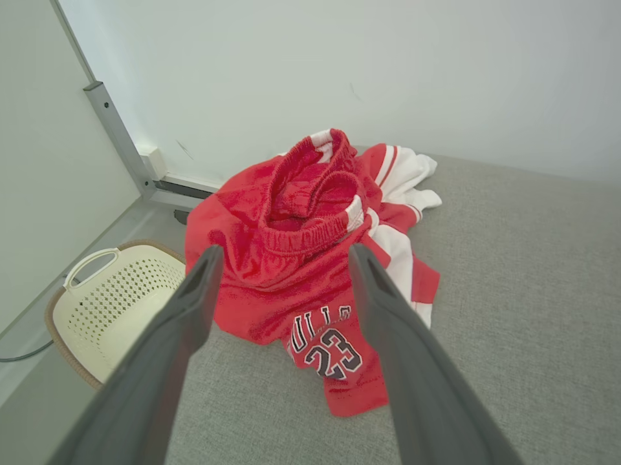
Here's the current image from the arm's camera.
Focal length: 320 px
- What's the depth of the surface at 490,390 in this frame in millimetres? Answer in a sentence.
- The surface at 490,390 has a depth from the camera of 219 millimeters.
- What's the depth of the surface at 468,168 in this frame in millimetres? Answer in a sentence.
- The surface at 468,168 has a depth from the camera of 424 millimeters.
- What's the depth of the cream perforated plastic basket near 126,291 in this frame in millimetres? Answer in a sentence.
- The cream perforated plastic basket near 126,291 has a depth from the camera of 673 millimeters.
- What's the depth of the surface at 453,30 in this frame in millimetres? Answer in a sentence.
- The surface at 453,30 has a depth from the camera of 474 millimeters.
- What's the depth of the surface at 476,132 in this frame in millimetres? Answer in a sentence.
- The surface at 476,132 has a depth from the camera of 553 millimeters.
